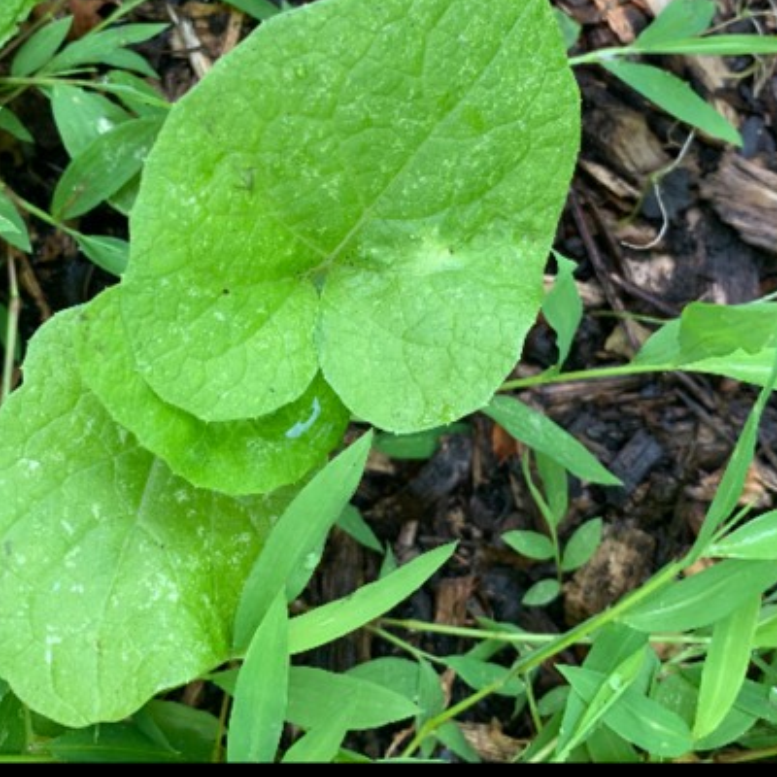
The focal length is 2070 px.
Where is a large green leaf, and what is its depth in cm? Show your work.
Location: (360, 202)
Edges: (173, 401), (546, 4)
Size in the image = √((546 − 173)² + (401 − 4)²) = 545 px
Real size ≈ 11.0 cm
Depth = focal length × real size / size in the image = 2070 × 11.0 / 545 = 41.8 cm
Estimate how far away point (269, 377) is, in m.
0.418
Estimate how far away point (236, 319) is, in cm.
42.1
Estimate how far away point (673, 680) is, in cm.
44.8
